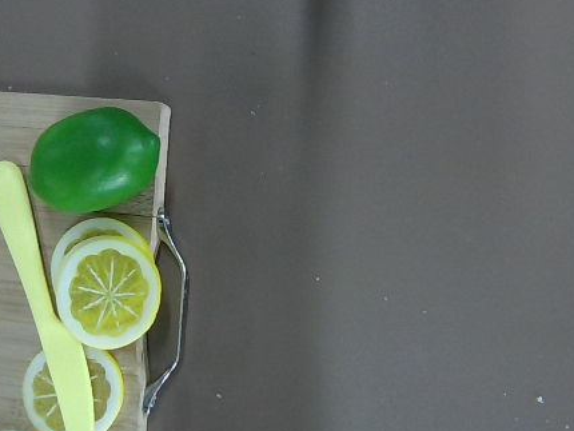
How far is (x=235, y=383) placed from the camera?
36.0cm

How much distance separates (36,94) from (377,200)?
205mm

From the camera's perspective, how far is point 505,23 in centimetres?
33.9

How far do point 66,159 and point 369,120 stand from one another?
0.540ft

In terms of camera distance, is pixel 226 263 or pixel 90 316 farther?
pixel 226 263

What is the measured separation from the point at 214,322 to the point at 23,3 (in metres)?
0.224

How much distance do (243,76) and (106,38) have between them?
8.7 cm

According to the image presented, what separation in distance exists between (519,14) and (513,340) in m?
0.180

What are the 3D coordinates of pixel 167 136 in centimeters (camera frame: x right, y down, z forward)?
(-7.0, -4.6, 35.6)

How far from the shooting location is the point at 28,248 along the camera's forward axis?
34.5 cm

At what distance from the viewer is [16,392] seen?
1.169 ft

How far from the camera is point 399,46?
345 mm

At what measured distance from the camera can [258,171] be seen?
35.5 centimetres

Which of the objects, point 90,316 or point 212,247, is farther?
point 212,247

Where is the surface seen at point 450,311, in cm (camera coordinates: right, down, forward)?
(9.0, 5.3, 34.7)

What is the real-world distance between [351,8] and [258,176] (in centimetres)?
11.0

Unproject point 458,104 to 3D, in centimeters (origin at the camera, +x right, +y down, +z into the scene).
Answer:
(9.5, -6.2, 34.3)

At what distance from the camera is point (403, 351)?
0.351 metres

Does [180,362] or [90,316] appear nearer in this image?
[90,316]

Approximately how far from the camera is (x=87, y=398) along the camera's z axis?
1.128ft

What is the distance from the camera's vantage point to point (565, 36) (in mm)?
337
